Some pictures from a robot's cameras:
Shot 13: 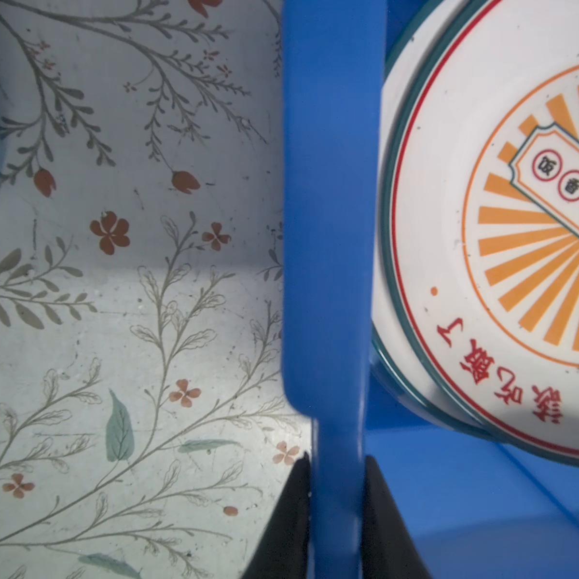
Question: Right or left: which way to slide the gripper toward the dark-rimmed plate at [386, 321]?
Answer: right

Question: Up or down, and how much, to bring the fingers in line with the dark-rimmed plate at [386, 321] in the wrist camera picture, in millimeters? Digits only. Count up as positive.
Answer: 15

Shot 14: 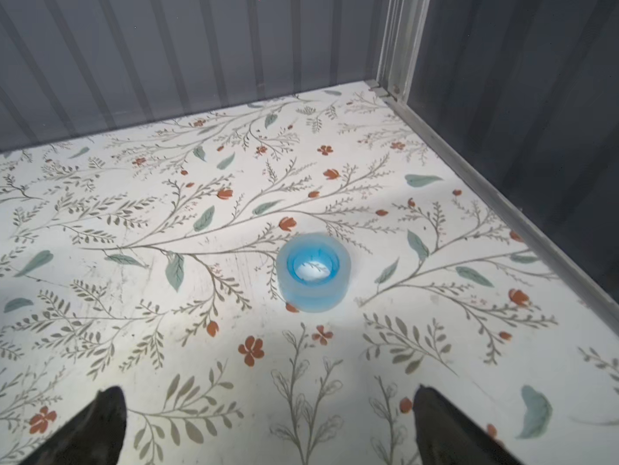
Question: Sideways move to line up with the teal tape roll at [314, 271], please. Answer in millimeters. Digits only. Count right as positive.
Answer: 33

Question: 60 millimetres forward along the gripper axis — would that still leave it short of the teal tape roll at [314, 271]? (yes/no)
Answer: Yes

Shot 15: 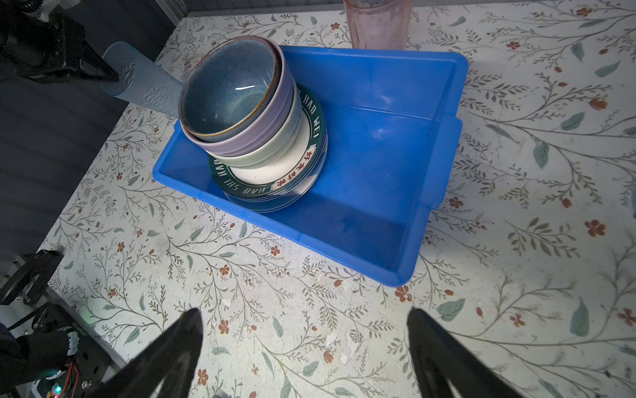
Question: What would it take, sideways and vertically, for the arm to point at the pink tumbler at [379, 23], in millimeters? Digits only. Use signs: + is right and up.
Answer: 88, 136

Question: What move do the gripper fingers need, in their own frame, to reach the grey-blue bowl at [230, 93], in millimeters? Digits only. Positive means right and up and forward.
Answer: -110, 63, 305

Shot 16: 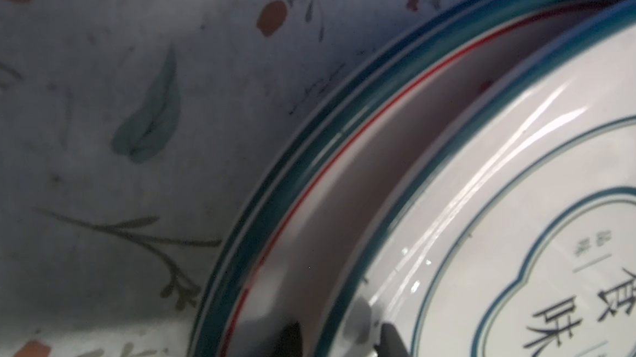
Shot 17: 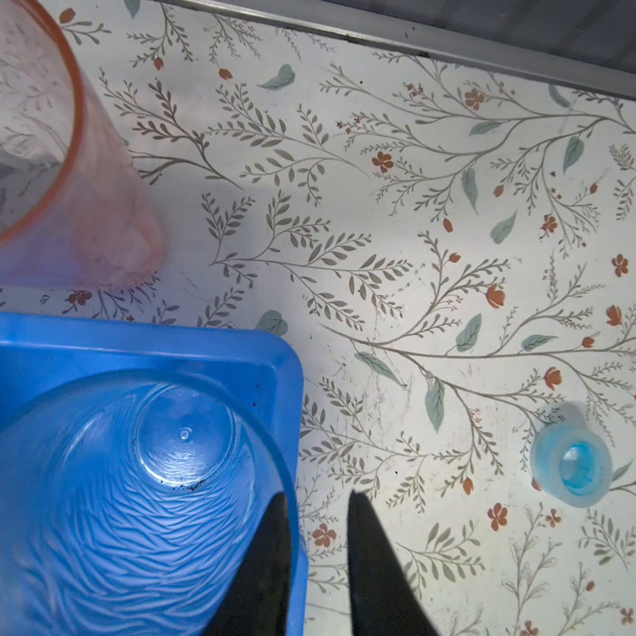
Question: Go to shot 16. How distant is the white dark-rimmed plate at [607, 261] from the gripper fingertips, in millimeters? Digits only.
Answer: 94

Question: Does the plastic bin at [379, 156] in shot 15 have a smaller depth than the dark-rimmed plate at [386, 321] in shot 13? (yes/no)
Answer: No

